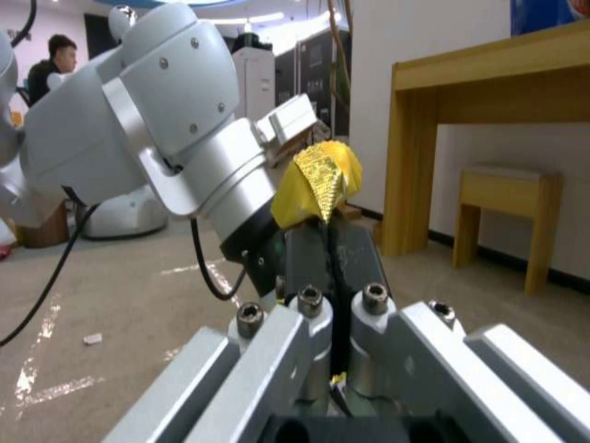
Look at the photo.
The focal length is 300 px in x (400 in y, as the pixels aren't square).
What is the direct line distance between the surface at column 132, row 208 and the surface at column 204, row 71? ~212.9 cm
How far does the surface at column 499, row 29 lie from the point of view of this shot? ~156.9 cm
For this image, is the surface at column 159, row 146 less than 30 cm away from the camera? yep
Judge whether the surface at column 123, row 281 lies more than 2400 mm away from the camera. nope
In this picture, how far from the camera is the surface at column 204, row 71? ~24.1 cm
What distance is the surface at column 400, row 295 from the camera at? ~135.0 cm
